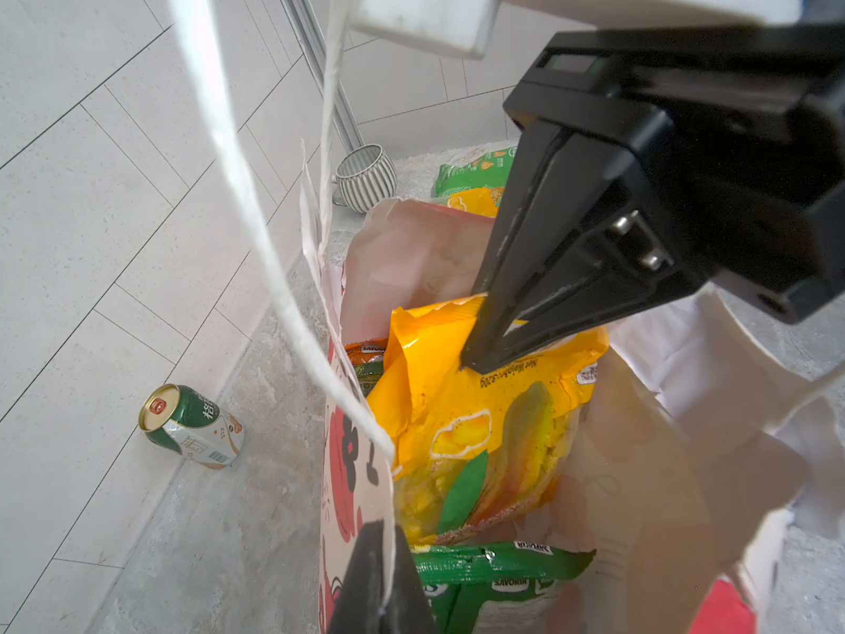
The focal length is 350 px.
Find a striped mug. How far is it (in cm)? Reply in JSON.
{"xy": [365, 173], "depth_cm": 59.3}
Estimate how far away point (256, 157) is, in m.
0.589
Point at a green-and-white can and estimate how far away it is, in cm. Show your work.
Pixel: (182, 421)
Opposite edges: (146, 402), (240, 449)
Apparent span = sqrt((240 - 146)**2 + (449 - 402)**2) = 105 px
True span ~ 11.9 cm
Distance from the camera = focal length * true span / apparent span = 350 * 11.9 / 105 = 39.7 cm
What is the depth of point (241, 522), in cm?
40.9
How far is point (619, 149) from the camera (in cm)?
10.2
